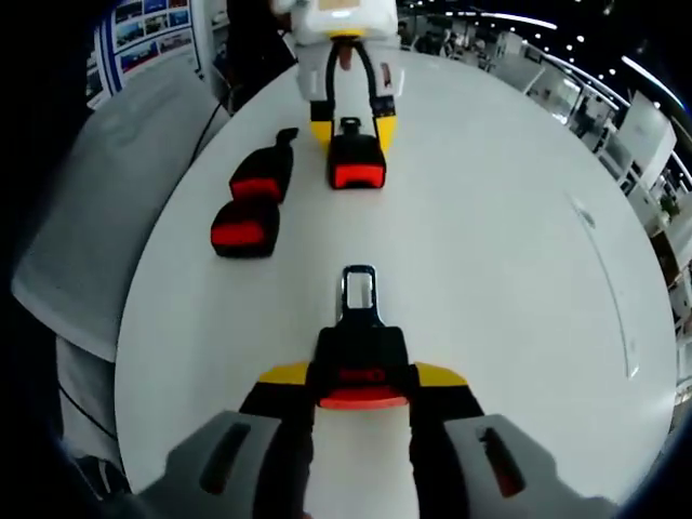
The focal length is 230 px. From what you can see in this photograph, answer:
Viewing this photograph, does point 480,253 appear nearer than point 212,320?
No

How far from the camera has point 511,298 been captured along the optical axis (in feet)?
0.501

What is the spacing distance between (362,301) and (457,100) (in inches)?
21.04

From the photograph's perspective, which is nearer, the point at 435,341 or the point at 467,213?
the point at 435,341

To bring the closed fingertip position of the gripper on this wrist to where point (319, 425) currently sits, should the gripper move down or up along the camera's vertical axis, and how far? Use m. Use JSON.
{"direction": "down", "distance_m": 0.034}

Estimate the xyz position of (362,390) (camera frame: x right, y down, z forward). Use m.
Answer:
(0.005, 0.065, 0.105)

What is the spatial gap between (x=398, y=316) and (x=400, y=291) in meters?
0.018

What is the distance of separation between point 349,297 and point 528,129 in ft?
1.998

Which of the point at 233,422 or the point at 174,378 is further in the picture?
the point at 174,378

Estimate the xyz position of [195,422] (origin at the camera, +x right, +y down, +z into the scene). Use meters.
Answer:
(-0.110, 0.109, 0.101)

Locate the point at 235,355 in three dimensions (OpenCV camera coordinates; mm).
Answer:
(-79, 60, 130)

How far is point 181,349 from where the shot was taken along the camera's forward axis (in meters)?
0.127

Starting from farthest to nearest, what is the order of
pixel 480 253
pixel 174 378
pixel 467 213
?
pixel 467 213 → pixel 480 253 → pixel 174 378

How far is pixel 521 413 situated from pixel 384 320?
13.2 centimetres

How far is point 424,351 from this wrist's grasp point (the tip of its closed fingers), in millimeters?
43

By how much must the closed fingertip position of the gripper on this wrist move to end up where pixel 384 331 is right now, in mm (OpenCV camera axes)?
(13, -24, 1)

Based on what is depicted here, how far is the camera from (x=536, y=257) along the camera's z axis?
0.173 meters

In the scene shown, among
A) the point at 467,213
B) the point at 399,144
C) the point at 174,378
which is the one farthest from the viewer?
the point at 399,144

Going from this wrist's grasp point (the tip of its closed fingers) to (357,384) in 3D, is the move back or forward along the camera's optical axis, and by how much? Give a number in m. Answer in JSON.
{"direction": "back", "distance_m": 0.020}

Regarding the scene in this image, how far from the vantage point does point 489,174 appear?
234 mm

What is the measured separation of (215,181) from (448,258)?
25.8cm

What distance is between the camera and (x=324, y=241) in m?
0.176

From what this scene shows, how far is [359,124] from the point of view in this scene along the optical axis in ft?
0.885

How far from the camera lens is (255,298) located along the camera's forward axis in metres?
0.151

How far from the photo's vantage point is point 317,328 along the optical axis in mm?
142

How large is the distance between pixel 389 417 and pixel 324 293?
0.092 meters

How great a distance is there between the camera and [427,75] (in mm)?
524
